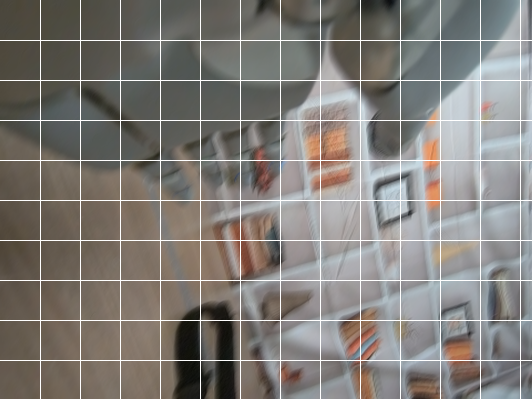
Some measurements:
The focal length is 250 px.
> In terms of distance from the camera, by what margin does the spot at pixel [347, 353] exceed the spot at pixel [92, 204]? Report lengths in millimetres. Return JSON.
{"result_mm": 484}
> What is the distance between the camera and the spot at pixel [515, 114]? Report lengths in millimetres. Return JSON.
{"result_mm": 583}
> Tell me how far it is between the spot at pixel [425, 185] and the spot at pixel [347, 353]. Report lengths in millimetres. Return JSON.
{"result_mm": 463}
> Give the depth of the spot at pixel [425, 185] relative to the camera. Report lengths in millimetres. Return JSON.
{"result_mm": 602}
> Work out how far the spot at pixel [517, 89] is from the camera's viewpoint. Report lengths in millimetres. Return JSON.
{"result_mm": 570}
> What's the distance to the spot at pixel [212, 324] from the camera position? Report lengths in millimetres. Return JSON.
{"result_mm": 383}
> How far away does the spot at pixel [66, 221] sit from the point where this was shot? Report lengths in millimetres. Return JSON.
{"result_mm": 163}
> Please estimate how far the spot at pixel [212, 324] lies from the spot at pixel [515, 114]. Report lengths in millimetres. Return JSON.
{"result_mm": 832}
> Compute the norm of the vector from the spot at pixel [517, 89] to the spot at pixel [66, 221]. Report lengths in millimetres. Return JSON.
{"result_mm": 898}
